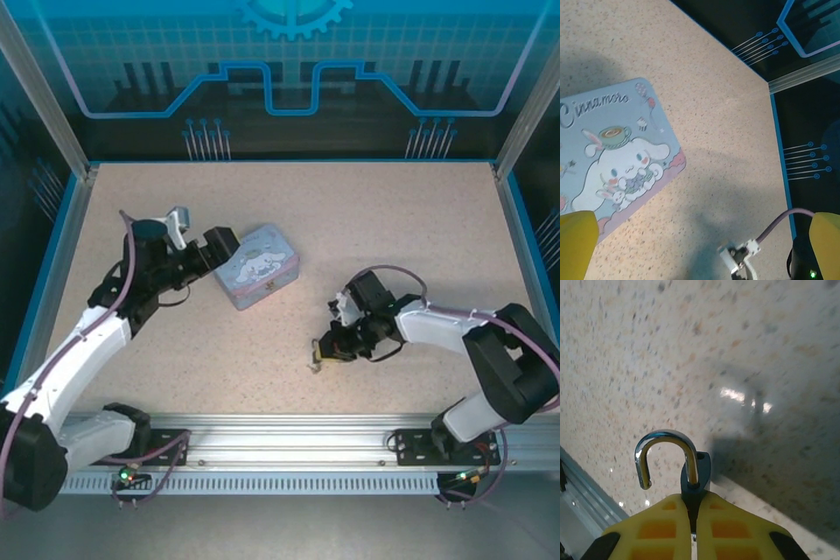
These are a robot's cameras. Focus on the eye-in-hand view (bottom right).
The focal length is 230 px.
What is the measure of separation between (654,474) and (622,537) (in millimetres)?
91

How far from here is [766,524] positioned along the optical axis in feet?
0.223

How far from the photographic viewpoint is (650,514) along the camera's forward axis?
7.3 centimetres

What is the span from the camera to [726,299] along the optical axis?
0.076m

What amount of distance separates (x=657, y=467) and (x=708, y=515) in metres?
0.078

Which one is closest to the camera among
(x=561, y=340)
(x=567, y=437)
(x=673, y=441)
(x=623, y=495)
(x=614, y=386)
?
(x=673, y=441)

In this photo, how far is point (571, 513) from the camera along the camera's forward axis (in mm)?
405

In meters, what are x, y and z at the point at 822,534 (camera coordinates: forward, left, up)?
(0.084, -0.045, -0.041)

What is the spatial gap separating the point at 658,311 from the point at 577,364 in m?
0.104

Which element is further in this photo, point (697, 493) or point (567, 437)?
point (567, 437)

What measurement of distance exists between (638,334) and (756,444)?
0.252ft

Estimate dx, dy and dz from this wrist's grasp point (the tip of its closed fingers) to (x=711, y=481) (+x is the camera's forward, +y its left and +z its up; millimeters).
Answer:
(22, -8, 5)

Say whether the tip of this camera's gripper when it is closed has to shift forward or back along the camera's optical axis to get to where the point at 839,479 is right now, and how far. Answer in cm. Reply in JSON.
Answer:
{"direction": "back", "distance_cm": 2.0}

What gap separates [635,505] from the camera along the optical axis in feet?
0.634

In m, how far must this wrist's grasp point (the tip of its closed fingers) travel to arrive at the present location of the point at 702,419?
0.038

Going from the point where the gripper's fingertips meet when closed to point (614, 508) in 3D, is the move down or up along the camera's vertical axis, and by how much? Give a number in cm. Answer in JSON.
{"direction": "down", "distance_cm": 5.6}

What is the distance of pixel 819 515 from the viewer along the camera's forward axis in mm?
82

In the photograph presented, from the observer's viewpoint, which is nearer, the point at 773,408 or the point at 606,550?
the point at 606,550

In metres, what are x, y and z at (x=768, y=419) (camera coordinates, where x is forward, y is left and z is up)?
(0.082, -0.024, 0.000)

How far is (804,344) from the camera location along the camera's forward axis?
2.60 inches

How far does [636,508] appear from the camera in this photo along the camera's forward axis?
19.3 cm

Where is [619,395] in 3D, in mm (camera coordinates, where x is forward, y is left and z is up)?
(144, 52, 16)

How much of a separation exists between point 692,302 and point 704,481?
6.9cm

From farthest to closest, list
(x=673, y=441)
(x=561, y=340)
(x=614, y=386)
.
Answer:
(x=561, y=340), (x=614, y=386), (x=673, y=441)

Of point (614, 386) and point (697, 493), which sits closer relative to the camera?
point (697, 493)

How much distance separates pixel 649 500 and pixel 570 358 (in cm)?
12.6

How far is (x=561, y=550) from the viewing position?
159.5cm
